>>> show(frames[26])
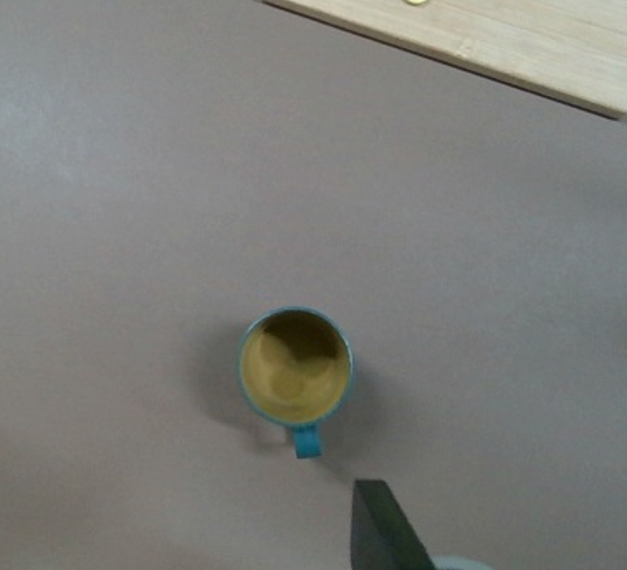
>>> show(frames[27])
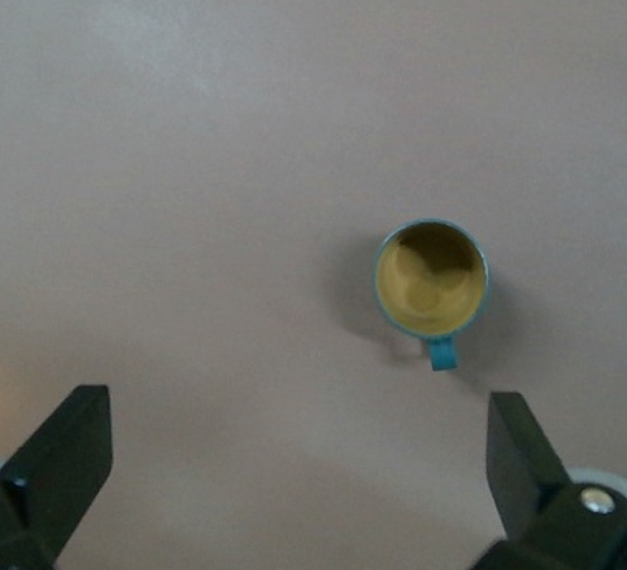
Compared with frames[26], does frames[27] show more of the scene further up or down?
Down.
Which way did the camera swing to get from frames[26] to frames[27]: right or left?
Left.
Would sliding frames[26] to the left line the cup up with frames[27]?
No.
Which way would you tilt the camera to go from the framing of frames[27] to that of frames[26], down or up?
Up.
